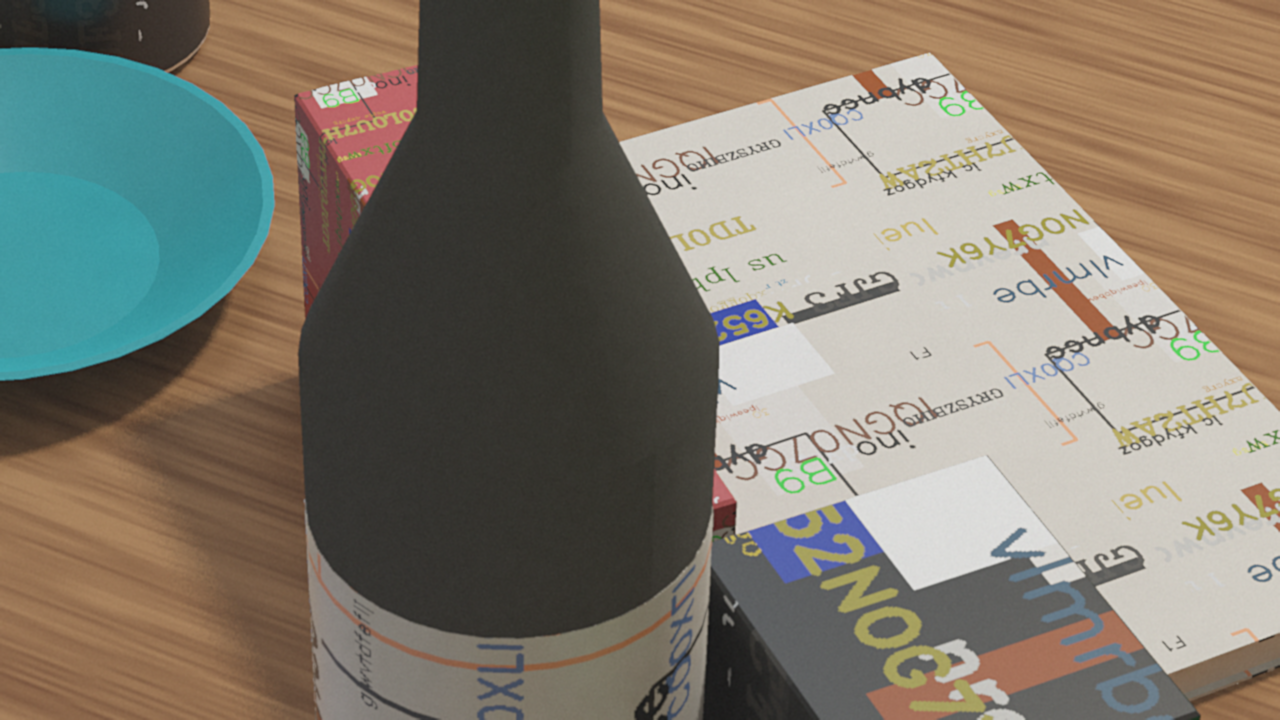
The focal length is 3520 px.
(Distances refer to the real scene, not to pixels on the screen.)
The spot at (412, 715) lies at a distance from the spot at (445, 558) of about 4.3 cm.
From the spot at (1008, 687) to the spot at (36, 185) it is 39.8 cm.
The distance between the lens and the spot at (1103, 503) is 86.3 cm.
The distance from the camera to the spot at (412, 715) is 64.7 cm.
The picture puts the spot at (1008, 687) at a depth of 66.2 cm.
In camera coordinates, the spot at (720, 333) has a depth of 90.9 cm.
